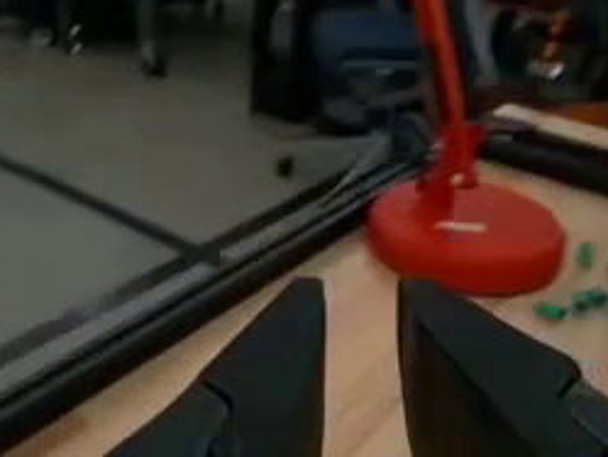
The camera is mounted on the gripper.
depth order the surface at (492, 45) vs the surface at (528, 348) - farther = surface at (492, 45)
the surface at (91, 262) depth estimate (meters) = 2.26
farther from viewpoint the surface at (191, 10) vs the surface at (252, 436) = surface at (191, 10)
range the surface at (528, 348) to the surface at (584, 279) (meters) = 0.54
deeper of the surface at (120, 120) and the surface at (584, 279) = surface at (120, 120)
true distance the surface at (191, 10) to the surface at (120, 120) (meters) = 1.83
